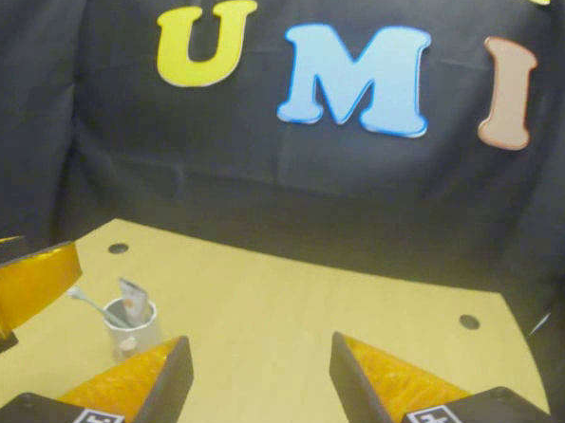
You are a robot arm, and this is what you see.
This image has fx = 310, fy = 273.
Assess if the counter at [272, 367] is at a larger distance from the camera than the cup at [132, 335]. Yes
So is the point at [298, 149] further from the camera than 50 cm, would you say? Yes
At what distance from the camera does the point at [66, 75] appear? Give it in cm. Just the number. 80.3
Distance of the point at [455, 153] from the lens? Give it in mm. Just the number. 608
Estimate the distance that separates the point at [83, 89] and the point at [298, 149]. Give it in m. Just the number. 0.865
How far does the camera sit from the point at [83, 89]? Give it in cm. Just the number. 87.3
